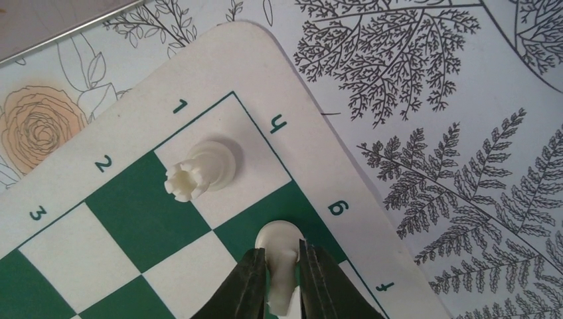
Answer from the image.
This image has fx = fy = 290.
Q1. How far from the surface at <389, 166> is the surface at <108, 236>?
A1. 0.112 m

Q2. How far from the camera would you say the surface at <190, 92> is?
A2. 0.100 m

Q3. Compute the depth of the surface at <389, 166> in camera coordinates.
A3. 0.101 m

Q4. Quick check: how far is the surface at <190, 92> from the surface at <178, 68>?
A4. 0.009 m

